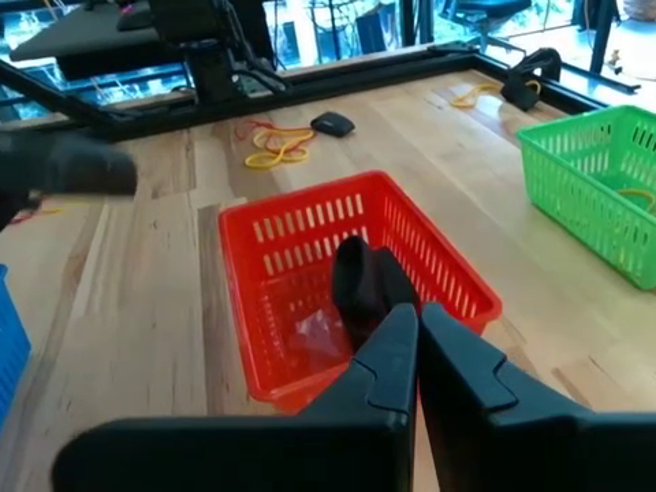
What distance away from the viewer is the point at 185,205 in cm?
42.6

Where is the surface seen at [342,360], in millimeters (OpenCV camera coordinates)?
(9, 64, 249)

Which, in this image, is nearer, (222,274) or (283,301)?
(283,301)

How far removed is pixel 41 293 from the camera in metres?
0.349

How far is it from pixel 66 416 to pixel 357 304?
167mm

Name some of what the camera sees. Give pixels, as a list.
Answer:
- red basket (261,286)

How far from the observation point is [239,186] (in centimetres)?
44.1

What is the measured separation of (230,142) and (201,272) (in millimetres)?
241

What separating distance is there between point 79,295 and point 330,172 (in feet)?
0.759

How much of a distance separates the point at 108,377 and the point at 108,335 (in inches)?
1.47

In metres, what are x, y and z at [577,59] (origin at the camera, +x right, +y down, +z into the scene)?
(1.815, -1.363, 3.038)

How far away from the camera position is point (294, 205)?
29.7 cm

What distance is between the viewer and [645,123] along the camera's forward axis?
12.62 inches

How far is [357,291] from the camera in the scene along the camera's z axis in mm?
242

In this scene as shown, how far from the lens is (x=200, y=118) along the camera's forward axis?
23.29 inches

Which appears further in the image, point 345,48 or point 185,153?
point 345,48

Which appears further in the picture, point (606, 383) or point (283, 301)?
point (283, 301)

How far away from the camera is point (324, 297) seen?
0.957 ft
